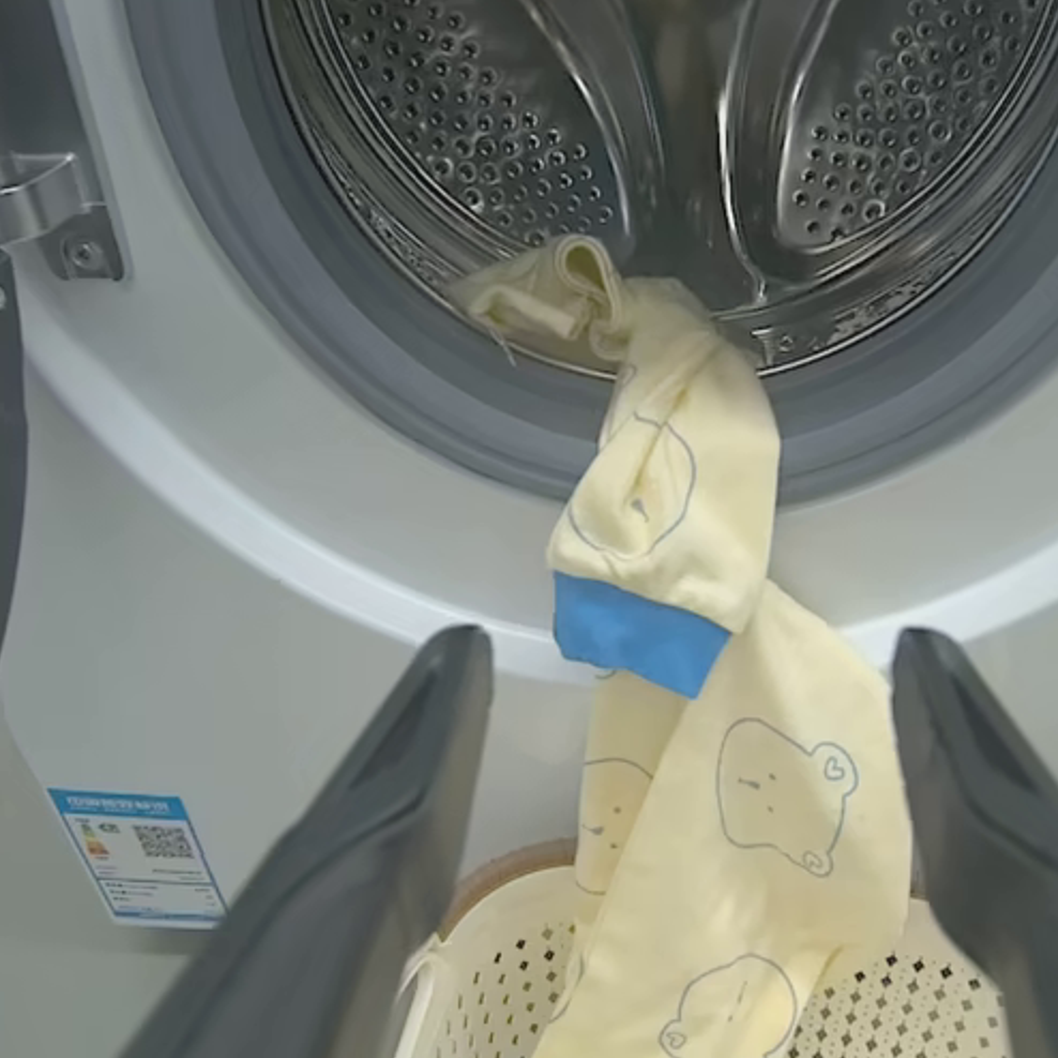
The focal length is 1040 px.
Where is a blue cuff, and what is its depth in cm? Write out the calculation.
Location: (617, 632)
Opposite edges: (555, 610), (714, 661)
Size in pixels = sqrt((714 - 555)^2 + (661 - 610)^2) = 167 px
Real size ≈ 6.2 cm
Depth = focal length * real size / size in pixels = 1040 * 6.2 / 167 = 38.6 cm
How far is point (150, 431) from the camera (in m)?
0.392
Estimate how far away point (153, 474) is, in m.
0.391
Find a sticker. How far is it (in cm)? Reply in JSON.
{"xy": [133, 832], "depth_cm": 52.0}
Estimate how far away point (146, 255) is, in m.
0.356
